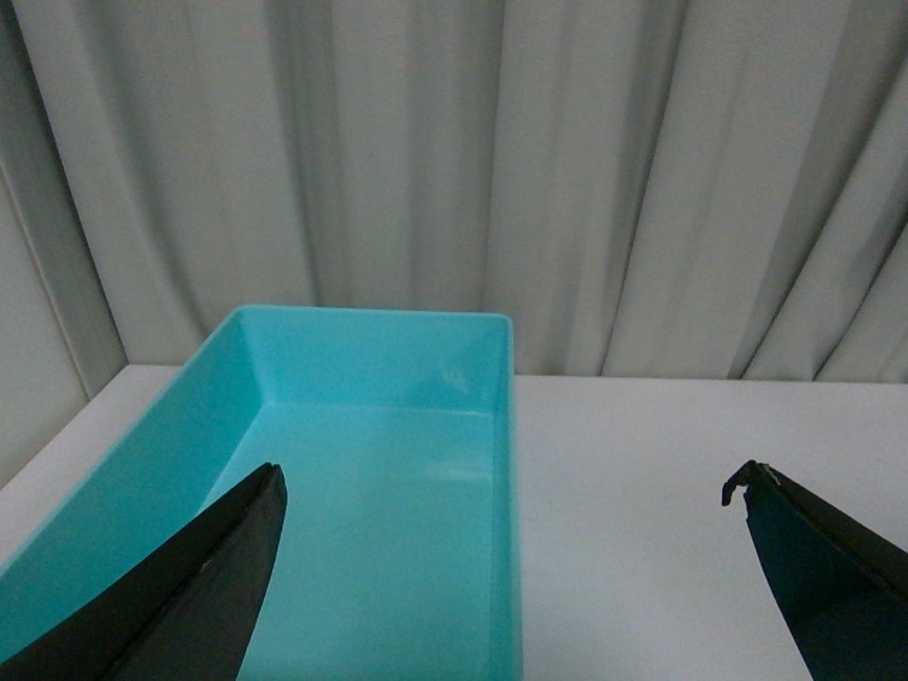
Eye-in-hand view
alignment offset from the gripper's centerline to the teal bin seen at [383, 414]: 73 mm to the left, 244 mm down
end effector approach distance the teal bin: 344 mm
